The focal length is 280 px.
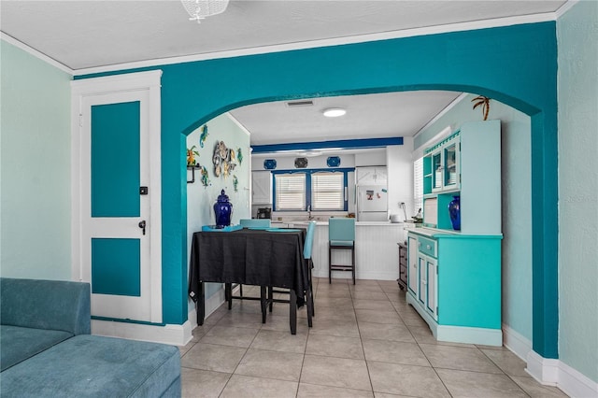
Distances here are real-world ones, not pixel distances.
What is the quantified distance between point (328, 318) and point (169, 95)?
2.79m

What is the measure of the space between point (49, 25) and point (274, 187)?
17.9 ft

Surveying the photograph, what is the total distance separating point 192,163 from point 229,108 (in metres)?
0.76

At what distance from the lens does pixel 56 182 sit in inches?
102

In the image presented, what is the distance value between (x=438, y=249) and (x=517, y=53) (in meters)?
1.66

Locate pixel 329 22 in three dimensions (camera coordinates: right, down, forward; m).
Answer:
(0.22, -1.29, 2.07)

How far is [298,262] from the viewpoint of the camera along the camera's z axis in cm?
266

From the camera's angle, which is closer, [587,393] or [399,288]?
[587,393]

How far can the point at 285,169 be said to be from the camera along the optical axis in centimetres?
717

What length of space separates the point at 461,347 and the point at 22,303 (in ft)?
10.9

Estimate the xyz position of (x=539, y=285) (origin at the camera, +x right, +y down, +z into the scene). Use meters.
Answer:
(1.71, 0.62, 2.00)

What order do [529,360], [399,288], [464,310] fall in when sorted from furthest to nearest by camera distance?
[399,288], [464,310], [529,360]

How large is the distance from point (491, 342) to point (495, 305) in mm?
337

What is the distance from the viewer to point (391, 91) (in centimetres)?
232

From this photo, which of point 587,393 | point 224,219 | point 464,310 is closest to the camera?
point 587,393

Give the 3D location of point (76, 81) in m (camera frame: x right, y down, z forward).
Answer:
(-2.18, -1.14, 2.75)

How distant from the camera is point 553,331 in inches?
76.5

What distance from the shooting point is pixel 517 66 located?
6.70ft

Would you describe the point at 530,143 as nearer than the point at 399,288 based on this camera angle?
Yes

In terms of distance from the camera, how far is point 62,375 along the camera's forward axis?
1229 millimetres

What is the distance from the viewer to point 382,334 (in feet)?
8.93

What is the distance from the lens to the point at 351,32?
2.19 metres

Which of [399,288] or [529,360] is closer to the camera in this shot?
[529,360]
